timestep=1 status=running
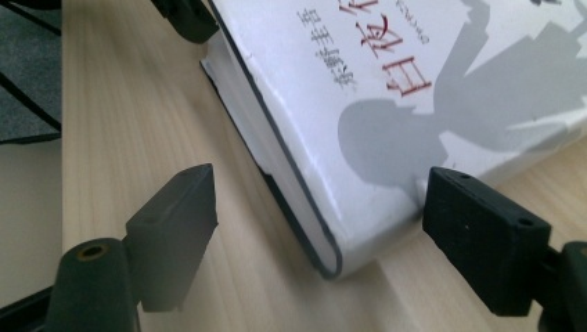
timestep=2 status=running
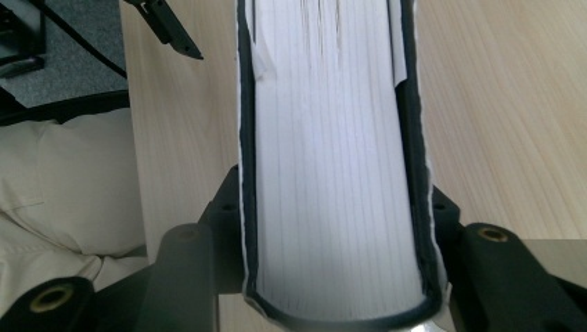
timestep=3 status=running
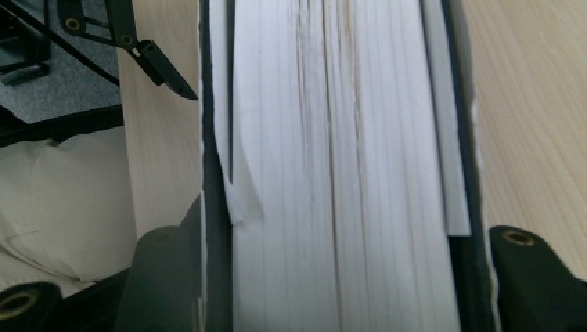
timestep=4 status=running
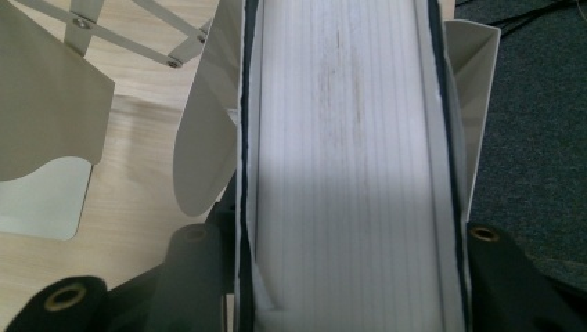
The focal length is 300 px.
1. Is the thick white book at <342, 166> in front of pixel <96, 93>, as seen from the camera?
yes
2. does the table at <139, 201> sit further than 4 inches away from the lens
yes
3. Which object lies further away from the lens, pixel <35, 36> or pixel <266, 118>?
pixel <35, 36>
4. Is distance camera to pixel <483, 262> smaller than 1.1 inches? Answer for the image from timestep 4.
no
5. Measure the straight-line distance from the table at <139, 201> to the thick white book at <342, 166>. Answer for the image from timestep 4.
approximately 9.8 inches
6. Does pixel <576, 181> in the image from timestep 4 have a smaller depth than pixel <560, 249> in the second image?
no
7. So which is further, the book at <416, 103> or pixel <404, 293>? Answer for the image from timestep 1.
pixel <404, 293>
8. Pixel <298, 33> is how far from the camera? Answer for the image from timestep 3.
approximately 3.3 inches
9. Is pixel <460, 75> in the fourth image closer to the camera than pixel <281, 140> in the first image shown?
no
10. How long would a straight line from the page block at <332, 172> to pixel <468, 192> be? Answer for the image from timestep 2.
approximately 9.7 inches
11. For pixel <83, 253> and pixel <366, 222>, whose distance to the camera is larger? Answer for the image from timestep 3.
pixel <83, 253>
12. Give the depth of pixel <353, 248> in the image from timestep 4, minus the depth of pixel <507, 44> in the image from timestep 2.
-9.4 inches
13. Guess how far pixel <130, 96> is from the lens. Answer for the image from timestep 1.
approximately 6.8 inches
